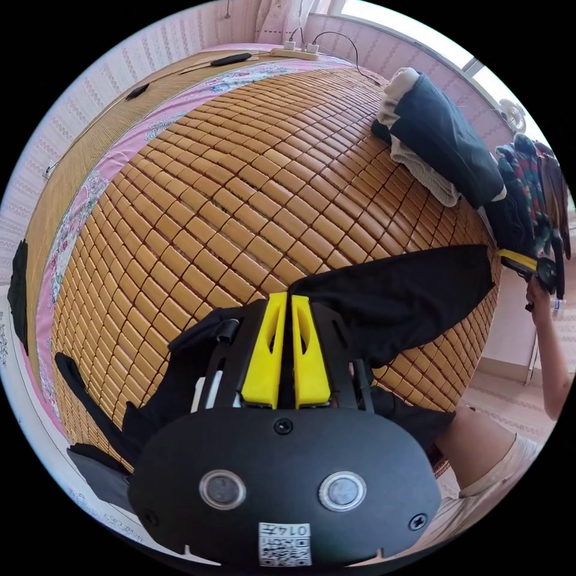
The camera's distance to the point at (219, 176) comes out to 219 mm.
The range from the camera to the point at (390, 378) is 234 mm.
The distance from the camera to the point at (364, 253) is 239 mm.
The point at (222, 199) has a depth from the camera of 219 mm.
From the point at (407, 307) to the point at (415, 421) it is 228 mm.
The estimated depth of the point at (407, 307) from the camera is 223 mm.
